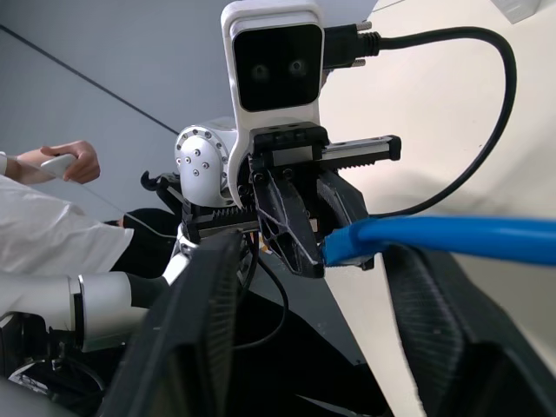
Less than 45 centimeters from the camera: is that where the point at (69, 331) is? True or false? True
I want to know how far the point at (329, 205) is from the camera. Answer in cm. Roughly 15.4 centimeters
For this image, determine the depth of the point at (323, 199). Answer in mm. Roughly 158 millimeters
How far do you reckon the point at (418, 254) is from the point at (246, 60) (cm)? Roughly 11.3 centimeters
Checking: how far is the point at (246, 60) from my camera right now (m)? Roughly 0.148 meters
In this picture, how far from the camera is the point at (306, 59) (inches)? Roughly 6.0 inches
